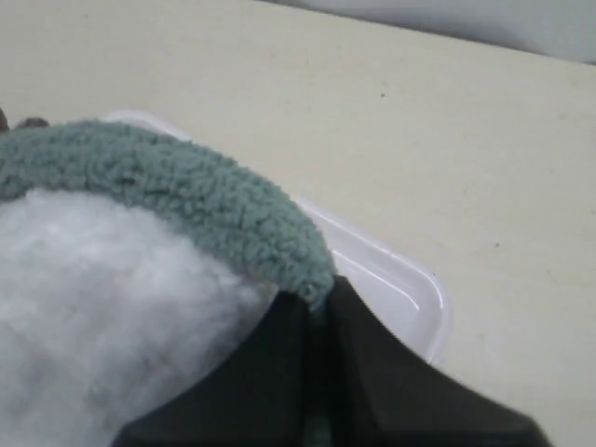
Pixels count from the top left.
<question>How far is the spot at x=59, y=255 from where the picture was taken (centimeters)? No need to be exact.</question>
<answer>12 cm from the camera.</answer>
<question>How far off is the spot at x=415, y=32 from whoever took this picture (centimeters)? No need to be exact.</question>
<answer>Maybe 36 cm.</answer>
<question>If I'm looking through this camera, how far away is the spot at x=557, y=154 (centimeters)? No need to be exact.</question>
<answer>33 cm or so.</answer>
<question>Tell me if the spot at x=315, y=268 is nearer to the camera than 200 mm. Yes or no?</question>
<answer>yes</answer>
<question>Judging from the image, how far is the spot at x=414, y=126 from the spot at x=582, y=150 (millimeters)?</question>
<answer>120 mm</answer>
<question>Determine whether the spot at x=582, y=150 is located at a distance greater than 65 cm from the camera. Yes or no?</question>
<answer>no</answer>
